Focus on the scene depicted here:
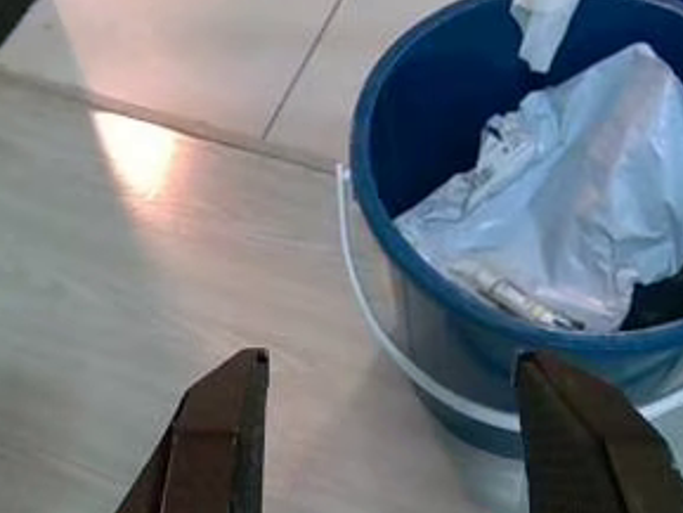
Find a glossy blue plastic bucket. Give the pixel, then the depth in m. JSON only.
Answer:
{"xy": [582, 213], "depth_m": 0.685}

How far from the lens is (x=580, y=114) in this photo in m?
0.701

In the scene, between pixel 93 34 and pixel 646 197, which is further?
pixel 93 34

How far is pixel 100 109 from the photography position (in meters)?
1.023

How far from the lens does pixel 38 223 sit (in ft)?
3.118

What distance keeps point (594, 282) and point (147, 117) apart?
1.753 feet

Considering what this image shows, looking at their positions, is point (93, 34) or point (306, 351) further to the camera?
point (93, 34)

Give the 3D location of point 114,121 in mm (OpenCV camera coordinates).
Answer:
(-241, -143, 1014)

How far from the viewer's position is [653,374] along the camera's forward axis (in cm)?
58.5

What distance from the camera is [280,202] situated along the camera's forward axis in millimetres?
944

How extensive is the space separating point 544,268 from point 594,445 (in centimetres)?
63.9

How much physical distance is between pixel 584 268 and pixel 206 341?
353mm

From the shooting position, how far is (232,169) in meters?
0.969

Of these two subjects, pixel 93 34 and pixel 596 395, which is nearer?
pixel 596 395

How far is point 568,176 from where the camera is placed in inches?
27.63

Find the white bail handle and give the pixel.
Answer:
(365, 299)

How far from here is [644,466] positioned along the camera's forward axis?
82 millimetres

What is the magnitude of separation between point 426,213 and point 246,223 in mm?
258

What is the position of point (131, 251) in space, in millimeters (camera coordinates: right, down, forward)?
(-204, -4, 926)
